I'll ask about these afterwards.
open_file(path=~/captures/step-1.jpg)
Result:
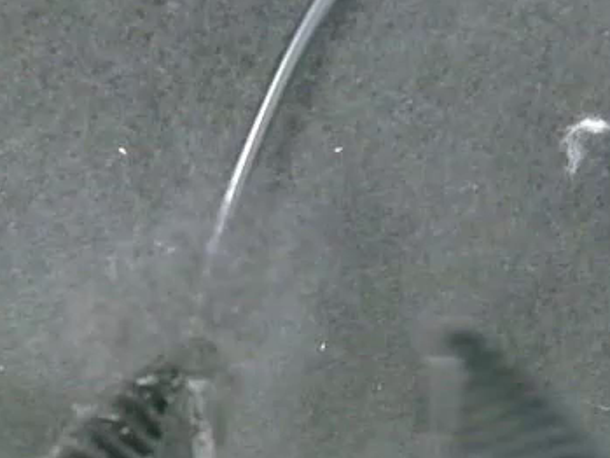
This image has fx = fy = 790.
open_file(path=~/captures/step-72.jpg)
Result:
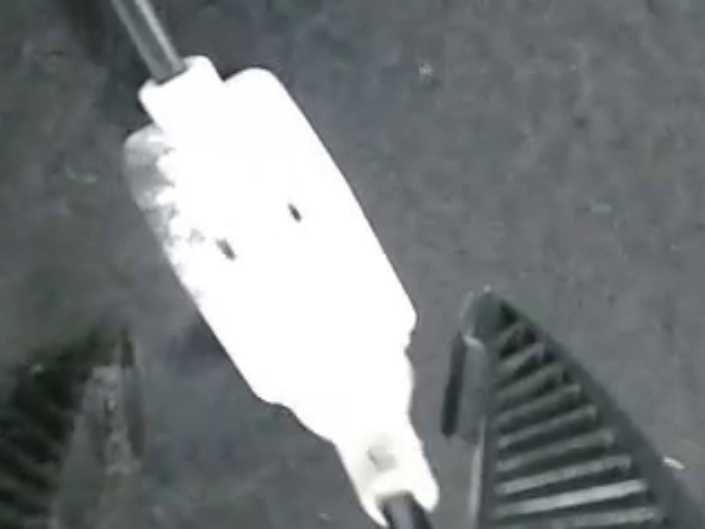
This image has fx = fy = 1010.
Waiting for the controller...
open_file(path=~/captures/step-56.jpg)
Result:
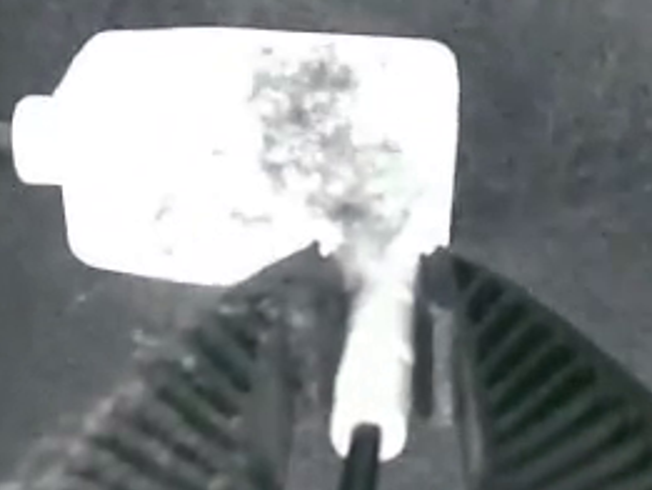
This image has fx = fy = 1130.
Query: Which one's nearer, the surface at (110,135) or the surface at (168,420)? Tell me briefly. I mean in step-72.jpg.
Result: The surface at (110,135), it seems.
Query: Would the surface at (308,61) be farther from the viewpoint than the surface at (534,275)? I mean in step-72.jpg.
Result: no
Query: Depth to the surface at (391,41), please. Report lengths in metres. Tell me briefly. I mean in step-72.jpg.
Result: It's about 0.167 m away.
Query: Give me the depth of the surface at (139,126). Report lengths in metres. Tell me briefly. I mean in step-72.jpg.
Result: Its depth is about 0.161 m.
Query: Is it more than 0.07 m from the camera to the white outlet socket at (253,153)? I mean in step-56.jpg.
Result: yes
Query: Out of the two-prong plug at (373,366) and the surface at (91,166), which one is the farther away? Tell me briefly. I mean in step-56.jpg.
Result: It would be the surface at (91,166).
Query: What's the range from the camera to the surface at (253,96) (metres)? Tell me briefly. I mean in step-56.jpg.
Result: Somewhere near 0.148 m.
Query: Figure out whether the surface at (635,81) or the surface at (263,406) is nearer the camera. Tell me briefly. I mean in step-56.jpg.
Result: The surface at (263,406) is in front.
